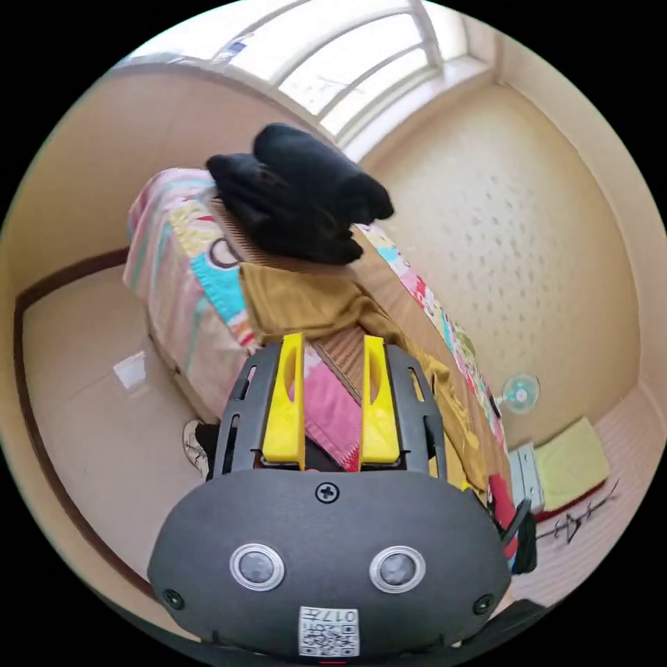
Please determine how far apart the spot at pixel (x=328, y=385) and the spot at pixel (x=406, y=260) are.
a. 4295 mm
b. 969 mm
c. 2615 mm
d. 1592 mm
d
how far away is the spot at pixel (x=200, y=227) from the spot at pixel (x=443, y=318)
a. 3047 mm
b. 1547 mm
b
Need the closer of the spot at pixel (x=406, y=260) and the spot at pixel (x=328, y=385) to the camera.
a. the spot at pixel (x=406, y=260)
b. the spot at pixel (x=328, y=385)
b
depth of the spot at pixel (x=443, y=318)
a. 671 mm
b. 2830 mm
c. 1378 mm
c
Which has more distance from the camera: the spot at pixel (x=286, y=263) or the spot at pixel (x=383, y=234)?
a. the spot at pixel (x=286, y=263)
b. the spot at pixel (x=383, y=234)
b
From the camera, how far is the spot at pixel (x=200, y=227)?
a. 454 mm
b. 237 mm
b
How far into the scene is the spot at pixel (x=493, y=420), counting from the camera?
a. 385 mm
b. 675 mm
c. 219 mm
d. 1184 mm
d
